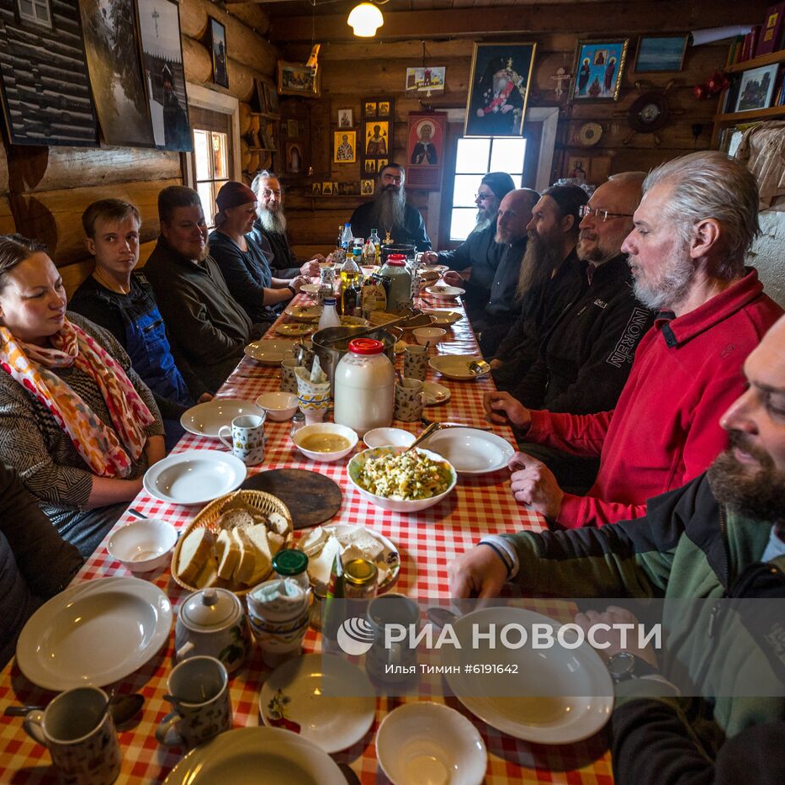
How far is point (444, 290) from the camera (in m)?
3.771
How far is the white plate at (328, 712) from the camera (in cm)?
83.2
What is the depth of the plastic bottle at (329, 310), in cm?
227.7
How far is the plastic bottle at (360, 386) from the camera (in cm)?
162.1
